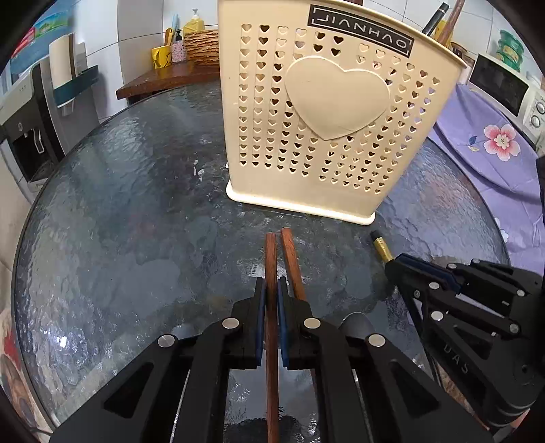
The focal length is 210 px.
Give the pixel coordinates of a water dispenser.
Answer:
(24,130)

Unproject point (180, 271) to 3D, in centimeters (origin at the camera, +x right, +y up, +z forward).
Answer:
(-6.4, -2.9, 13.4)

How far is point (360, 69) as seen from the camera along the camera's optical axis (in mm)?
75

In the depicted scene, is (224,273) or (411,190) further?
(411,190)

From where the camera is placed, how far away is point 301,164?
0.447 ft

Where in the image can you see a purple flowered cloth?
(494,147)

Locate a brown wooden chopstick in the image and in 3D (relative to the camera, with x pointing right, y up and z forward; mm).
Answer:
(271, 259), at (-1, -20, 137)

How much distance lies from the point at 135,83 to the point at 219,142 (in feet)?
1.924

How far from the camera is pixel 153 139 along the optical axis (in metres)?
0.229

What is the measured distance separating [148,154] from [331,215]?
21.8 cm

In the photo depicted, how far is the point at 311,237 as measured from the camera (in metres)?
0.163

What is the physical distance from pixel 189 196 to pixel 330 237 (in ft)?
0.415

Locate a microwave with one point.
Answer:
(504,89)

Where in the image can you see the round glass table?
(119, 204)

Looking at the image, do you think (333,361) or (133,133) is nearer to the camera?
(333,361)

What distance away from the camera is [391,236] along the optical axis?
173 mm

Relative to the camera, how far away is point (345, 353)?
0.059m

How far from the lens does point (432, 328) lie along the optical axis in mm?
68

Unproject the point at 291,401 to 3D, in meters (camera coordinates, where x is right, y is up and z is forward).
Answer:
(0.011, -0.101, 0.092)

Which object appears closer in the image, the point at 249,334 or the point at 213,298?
the point at 249,334

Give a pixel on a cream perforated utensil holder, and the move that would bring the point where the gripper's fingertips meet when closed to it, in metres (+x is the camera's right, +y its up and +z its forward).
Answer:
[327, 136], offset (0.033, 0.090, -0.017)

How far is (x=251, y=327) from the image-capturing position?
77mm

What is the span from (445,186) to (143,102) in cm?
59.4
